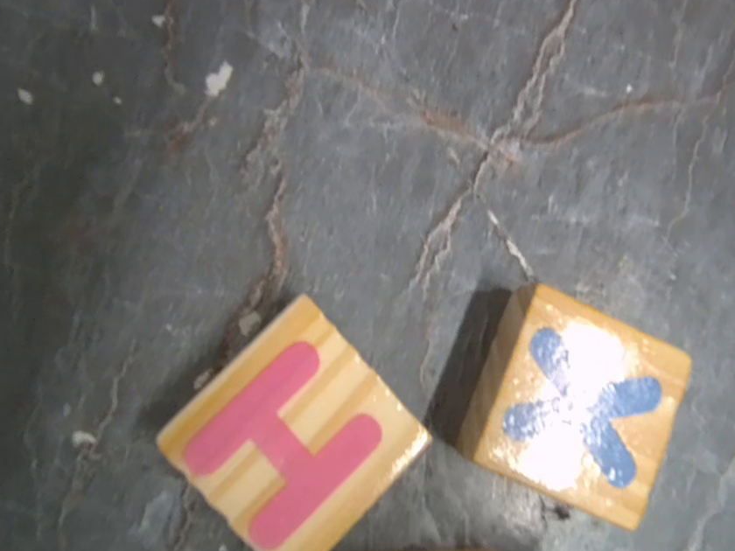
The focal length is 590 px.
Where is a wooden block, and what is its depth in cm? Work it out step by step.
Location: (297, 435)
Edge pixels: (221, 513), (371, 370)
Span in the image = √((371 − 221)² + (513 − 370)²) = 207 px
True span ≈ 2.9 cm
Depth = focal length × true span / span in the image = 590 × 2.9 / 207 = 8.3 cm
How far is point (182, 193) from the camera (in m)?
0.10
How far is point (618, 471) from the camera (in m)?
0.10
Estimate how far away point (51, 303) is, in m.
0.10
